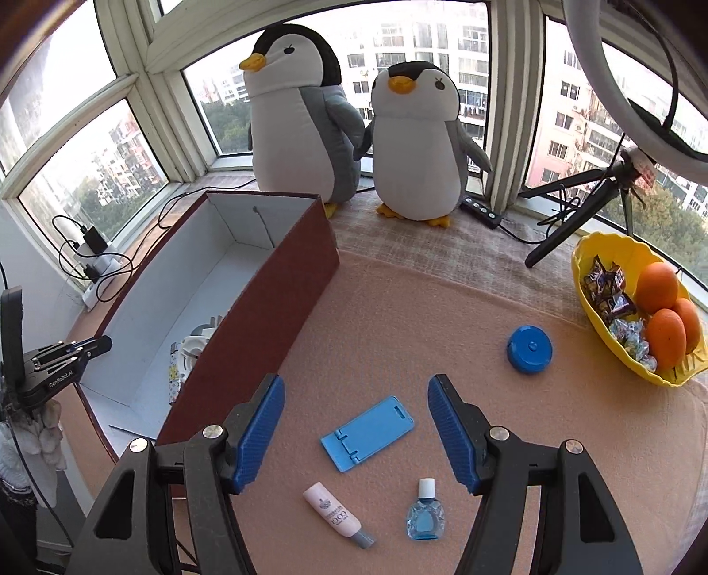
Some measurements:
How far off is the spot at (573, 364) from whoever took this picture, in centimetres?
21.8 cm
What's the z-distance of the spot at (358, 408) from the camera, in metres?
0.237 m
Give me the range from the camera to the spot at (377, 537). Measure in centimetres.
17.0 cm
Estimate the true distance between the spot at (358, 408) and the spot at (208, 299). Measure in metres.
0.249 m
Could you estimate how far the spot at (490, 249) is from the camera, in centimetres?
31.6 cm
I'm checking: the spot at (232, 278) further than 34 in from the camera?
no
